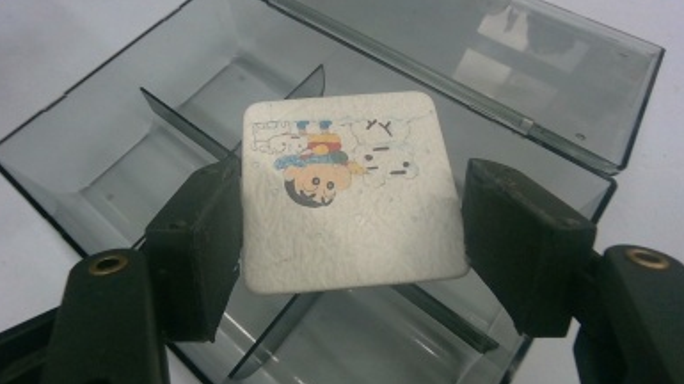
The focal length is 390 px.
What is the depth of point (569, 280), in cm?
7.2
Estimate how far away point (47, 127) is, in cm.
15.2
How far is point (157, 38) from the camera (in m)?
0.171
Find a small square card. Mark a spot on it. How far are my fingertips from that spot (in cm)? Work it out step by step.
Where the fingertips would meet: at (355, 214), depth ~ 11.2 cm
Small square card: at (349, 198), depth ~ 9.6 cm
Forward = object depth - fingertip depth = 9.6 - 11.2 = -1.6 cm
Right of the fingertips ~ -0.3 cm
Down from the fingertips ~ -0.5 cm
Straight-line distance = sqrt(forward**2 + right**2 + down**2) = sqrt((-1.6)**2 + (-0.3)**2 + (-0.5)**2) = 1.7 cm
